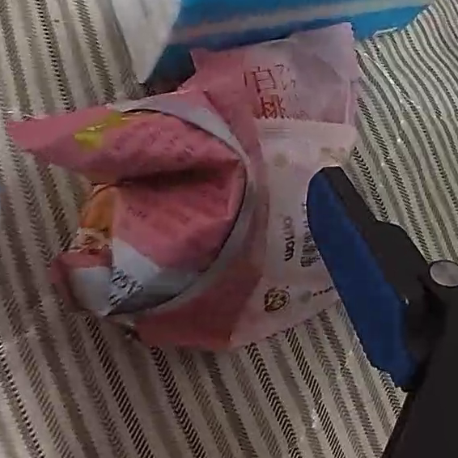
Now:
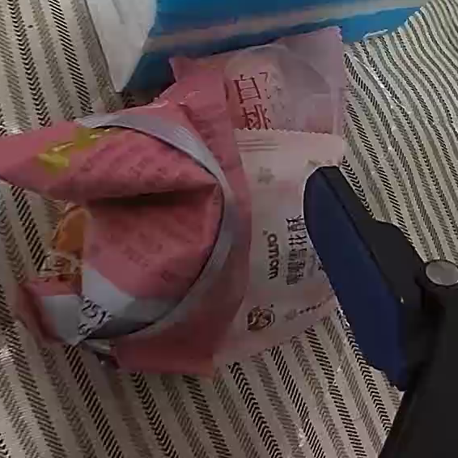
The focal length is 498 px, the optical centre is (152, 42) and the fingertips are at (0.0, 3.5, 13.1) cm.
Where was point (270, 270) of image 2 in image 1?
[286, 252]
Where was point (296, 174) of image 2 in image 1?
[310, 160]
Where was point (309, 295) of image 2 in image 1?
[322, 279]
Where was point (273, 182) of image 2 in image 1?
[288, 166]
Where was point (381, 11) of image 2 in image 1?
[390, 9]
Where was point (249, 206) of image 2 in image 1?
[267, 188]
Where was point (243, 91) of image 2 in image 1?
[260, 81]
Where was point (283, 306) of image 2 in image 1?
[298, 288]
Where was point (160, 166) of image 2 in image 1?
[189, 143]
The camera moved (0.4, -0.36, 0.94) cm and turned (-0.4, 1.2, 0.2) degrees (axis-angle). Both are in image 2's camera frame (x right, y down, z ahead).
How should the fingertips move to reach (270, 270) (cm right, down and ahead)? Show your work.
In image 1: (286, 252)
Lens distortion: too large to triangulate
Depth ≈ 13.5 cm
Right of the camera ≈ 3.5 cm
Down from the camera ≈ 6.8 cm
Offset = (right, down, depth) - fingertips = (3.5, 6.8, 13.5) - (0.0, 3.5, 13.1) = (3.5, 3.3, 0.4) cm
Would the fingertips close on that exact spot? no
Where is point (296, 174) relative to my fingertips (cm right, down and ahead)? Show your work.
In image 1: (310, 160)
Lens distortion: large, but it has little effect on this depth
Without the rotation = (310, 160) rotated by (0.4, -1.2, -0.2) degrees = (299, 155)
Shift in y = 155 - 174 = -19 px
Pixels from centre = 155 - 42 = 113 px
Depth = (focal length × move down - pixels from centre × move ahead) / shift = (498 × (-0.36) - 113 × 0.94) / (-19) = (-179.28 - 106.22) / (-19) = -285.5 / (-19) = 15.0 cm
Right of the camera ≈ 4.6 cm
Down from the camera ≈ 4.2 cm
Offset = (right, down, depth) - fingertips = (4.6, 4.2, 15.0) - (0.0, 3.5, 13.1) = (4.6, 0.7, 1.9) cm
Would the fingertips close on that exact spot? no
